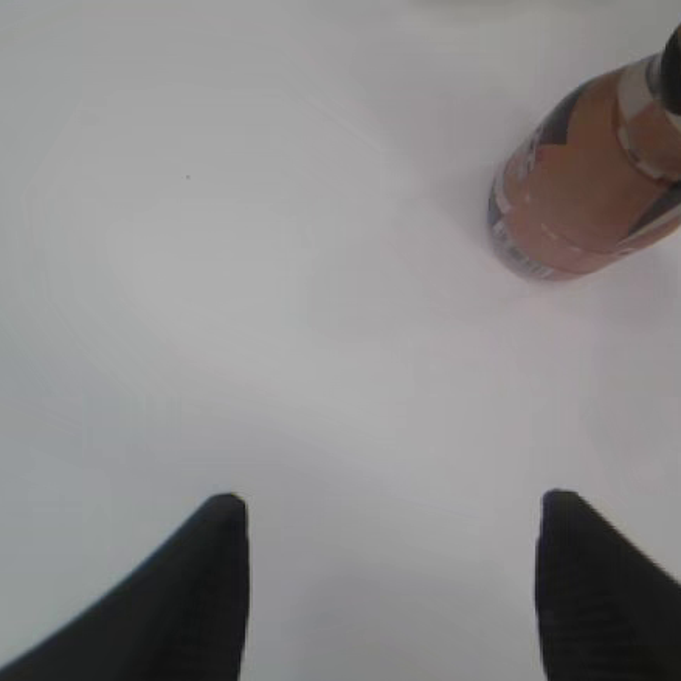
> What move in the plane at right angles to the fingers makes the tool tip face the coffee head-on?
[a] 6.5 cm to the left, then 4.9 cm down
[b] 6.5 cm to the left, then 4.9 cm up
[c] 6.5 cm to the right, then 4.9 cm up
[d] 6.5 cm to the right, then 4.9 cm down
[c]
